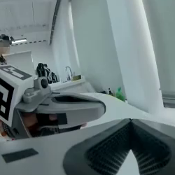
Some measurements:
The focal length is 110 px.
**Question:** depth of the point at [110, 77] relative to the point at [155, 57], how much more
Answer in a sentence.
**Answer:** The difference in camera distance, the point at [110, 77] minus the point at [155, 57], is 688 mm.

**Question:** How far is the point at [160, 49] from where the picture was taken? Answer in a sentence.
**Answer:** Relative to the camera, the point at [160, 49] sits at a depth of 572 mm.

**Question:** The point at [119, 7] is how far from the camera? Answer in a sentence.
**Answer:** Seen from the camera, the point at [119, 7] lies at a depth of 630 mm.

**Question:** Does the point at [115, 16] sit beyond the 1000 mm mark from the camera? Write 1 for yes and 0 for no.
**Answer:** 0

